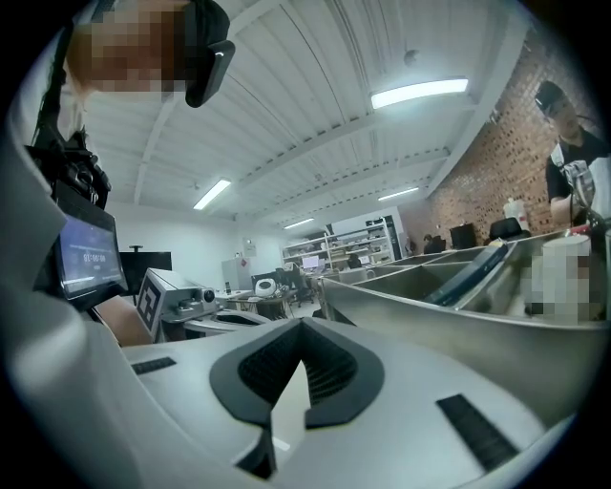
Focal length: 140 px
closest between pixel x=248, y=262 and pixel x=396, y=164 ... pixel x=396, y=164
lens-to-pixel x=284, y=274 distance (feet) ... 11.9
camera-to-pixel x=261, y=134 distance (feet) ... 5.1
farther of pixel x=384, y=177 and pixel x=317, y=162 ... pixel x=384, y=177
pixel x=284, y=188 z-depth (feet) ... 9.9
